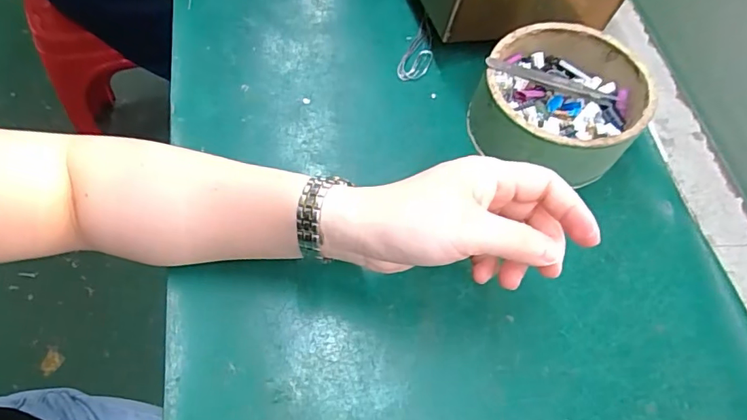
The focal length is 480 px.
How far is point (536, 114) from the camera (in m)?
0.348
